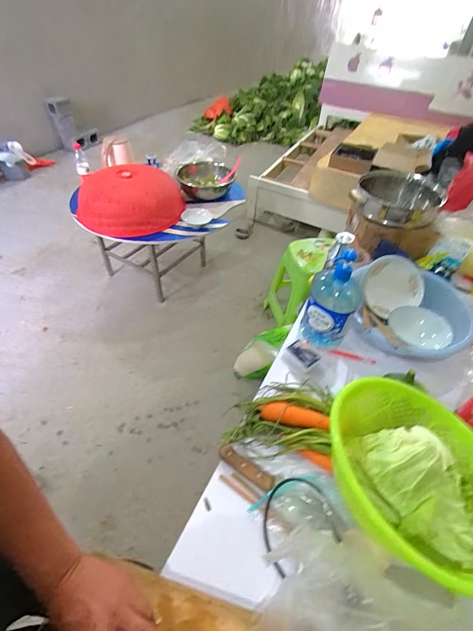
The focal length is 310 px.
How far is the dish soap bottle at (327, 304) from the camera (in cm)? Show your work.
Endpoints: (349, 248), (320, 347)
True size ≈ 25.0 cm
Size in the image = sqrt((349 - 320)^2 + (347 - 248)^2) = 103 px
Distance from the camera = focal length * true size / size in the image = 310 * 25.0 / 103 = 75.2 cm
